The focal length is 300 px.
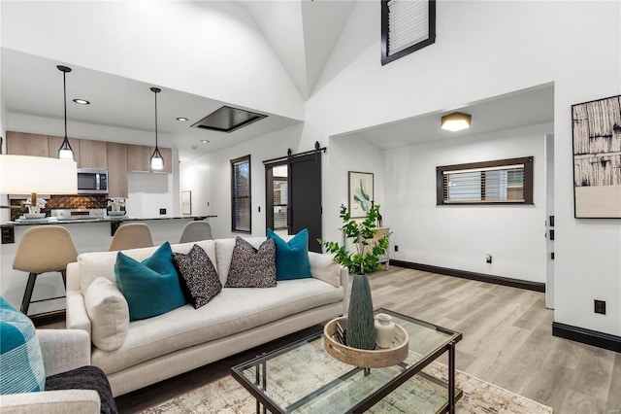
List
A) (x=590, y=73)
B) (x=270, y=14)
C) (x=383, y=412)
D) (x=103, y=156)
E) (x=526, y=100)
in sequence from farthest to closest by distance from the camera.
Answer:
(x=103, y=156) → (x=270, y=14) → (x=526, y=100) → (x=590, y=73) → (x=383, y=412)

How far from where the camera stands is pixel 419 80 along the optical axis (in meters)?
3.55

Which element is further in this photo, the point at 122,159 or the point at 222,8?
the point at 122,159

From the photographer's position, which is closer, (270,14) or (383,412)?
(383,412)

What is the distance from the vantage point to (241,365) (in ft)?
4.88

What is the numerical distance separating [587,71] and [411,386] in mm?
2858

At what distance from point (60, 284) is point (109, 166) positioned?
288 centimetres

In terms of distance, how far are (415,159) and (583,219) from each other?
120 inches

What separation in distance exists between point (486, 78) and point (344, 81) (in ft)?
6.48

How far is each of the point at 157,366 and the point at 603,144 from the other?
143 inches

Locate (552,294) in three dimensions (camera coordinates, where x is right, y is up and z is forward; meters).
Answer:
(2.74, -0.99, 3.35)

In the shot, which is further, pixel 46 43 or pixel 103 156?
pixel 103 156

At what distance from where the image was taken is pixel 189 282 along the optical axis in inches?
85.8

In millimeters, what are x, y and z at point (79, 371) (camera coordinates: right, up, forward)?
(-1038, -738, 1328)

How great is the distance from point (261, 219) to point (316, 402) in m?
4.78

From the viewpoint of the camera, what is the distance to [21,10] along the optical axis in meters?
2.69

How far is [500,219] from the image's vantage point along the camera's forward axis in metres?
4.39

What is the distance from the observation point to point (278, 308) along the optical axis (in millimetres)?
2299

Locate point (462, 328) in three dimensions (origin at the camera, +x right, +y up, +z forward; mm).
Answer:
(1460, -1171, 2848)

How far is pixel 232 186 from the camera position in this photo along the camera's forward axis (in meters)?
6.89

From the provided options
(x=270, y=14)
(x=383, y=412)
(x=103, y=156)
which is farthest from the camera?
(x=103, y=156)

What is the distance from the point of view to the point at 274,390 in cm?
137

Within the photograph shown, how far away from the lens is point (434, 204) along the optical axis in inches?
202
